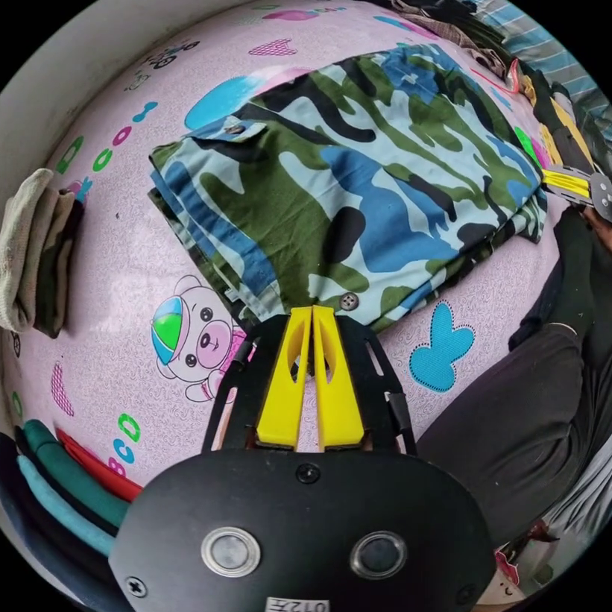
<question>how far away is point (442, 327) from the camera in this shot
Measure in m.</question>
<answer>0.213 m.</answer>
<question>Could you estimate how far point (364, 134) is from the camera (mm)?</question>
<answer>180 mm.</answer>
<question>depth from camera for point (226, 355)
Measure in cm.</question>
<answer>20.5 cm.</answer>
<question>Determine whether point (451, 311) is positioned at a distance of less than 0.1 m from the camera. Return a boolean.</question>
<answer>False</answer>
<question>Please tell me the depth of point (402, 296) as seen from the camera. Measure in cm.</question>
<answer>18.7 cm.</answer>
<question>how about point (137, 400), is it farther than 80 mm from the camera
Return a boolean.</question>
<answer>True</answer>
